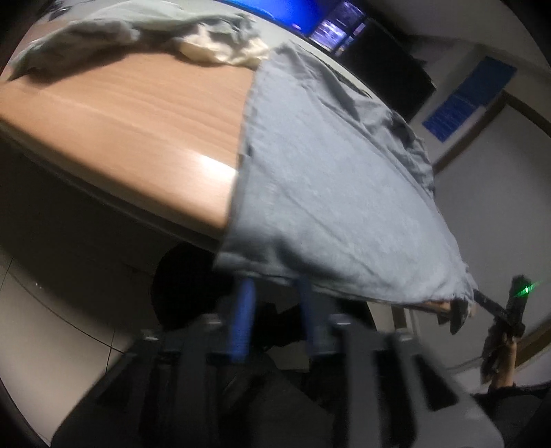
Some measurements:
Operator: Can you tell how far the spot at (307, 262) is from the camera in inches?
Robot: 4.5 inches
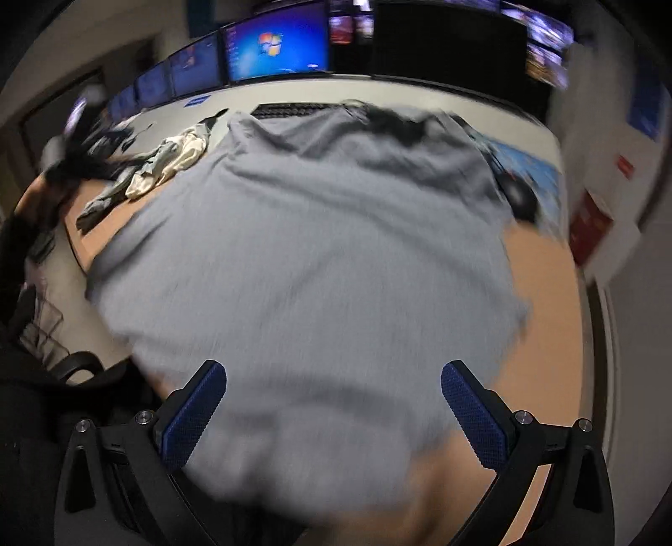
Operator: Can you tell how far the spot at (451, 483) is from the camera in inches?
Robot: 5.3 inches
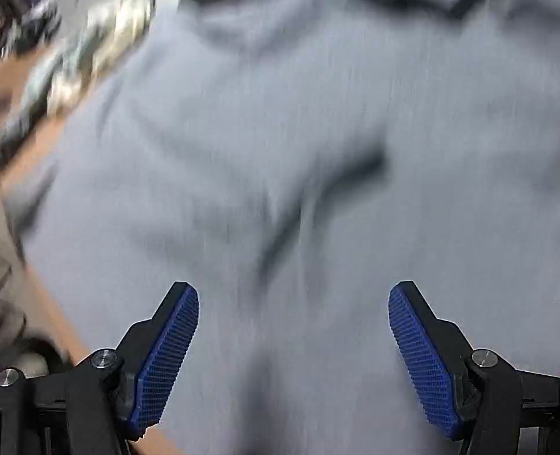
Operator: Can you tell how far the spot at (127, 297) is from the camera in inches?
Robot: 7.7 inches
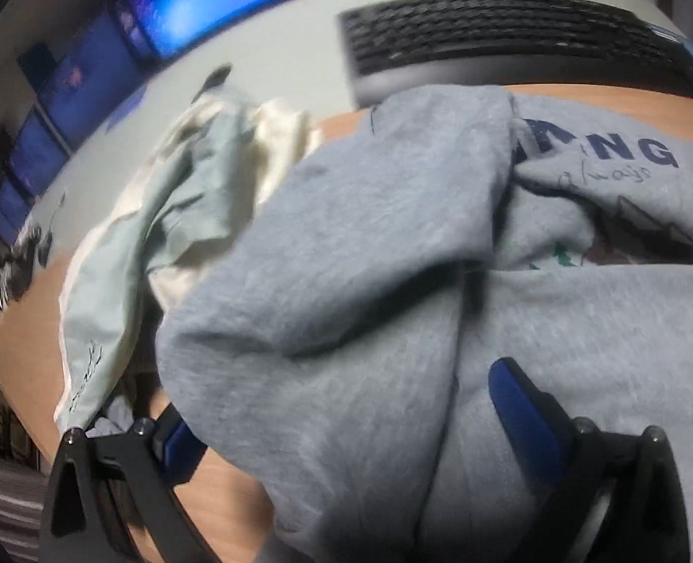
Operator: Can you tell how far the spot at (132, 251) is from the camera in inches?
Robot: 5.9 inches
